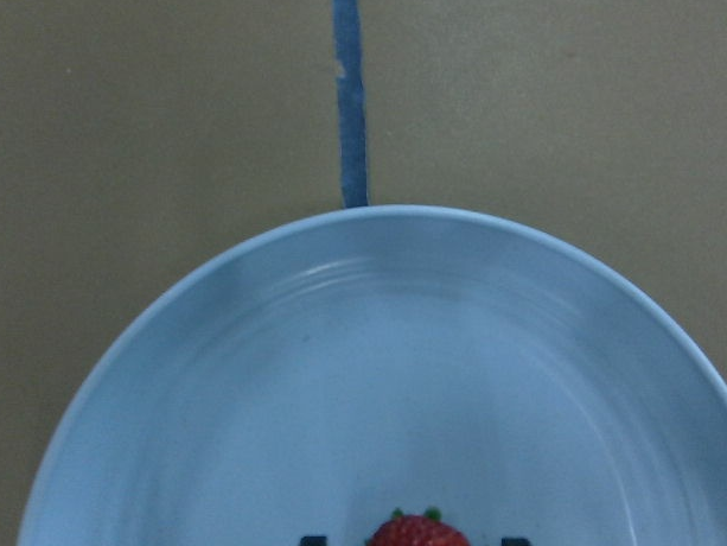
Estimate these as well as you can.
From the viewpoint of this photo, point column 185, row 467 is 171 millimeters away.
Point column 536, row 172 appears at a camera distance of 193 millimeters.
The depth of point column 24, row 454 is 175 millimeters.
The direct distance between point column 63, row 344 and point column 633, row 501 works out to 190 millimeters.
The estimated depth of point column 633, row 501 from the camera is 172 millimeters.
